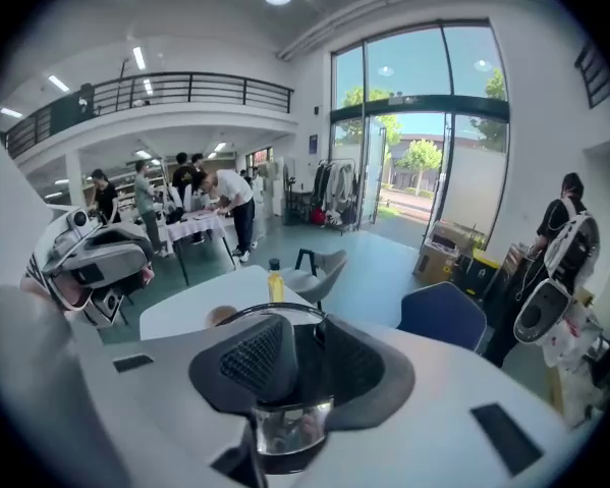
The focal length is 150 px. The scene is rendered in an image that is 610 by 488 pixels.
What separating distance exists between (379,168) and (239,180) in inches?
137.16

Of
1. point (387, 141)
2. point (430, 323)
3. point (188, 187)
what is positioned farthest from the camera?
point (387, 141)

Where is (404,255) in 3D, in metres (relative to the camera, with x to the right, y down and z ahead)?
(2.144, 0.244, 2.991)

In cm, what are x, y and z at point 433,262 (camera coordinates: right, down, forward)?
(209.7, 30.3, 210.1)

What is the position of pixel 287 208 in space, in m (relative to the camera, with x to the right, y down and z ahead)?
(-0.596, -1.230, 5.222)

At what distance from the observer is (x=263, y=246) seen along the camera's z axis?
3.456 metres

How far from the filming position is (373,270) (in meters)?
2.537

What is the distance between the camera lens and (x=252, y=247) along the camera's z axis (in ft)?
10.587

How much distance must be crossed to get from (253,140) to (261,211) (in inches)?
130.82

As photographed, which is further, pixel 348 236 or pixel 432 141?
pixel 348 236

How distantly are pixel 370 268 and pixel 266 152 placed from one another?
637.2cm

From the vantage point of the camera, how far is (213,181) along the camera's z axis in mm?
2063

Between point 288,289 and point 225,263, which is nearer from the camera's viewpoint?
point 288,289

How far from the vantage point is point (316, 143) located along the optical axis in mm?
4176

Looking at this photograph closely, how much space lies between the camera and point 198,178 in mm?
1868

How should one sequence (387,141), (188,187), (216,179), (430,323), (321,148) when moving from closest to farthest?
(430,323), (216,179), (188,187), (387,141), (321,148)

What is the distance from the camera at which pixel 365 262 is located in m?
2.784

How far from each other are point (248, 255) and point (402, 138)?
13.963ft

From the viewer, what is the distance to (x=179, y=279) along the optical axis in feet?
6.970

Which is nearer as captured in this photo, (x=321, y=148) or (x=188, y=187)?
(x=188, y=187)

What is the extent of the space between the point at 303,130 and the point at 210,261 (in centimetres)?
473.4

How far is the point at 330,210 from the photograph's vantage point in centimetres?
425.2

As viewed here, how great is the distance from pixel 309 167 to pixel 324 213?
5.508 ft
